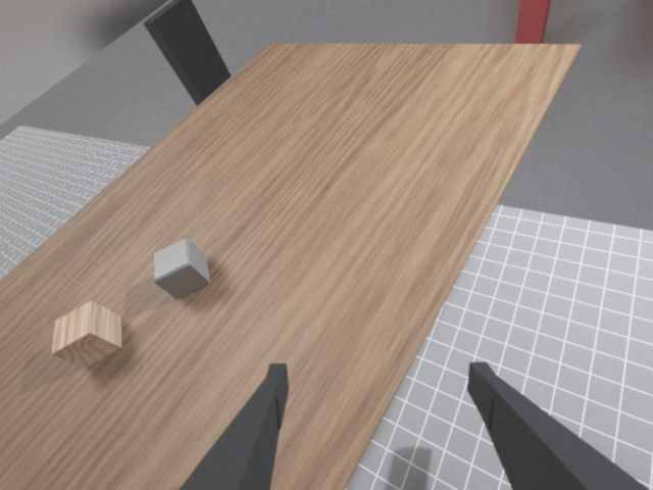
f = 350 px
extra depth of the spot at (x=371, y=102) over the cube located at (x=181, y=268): 10.0 cm
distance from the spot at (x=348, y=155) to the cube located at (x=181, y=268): 16.7 cm
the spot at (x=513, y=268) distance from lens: 20.3 cm
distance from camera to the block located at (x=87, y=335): 23.1 cm
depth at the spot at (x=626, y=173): 111.1 cm
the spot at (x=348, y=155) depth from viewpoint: 30.5 cm
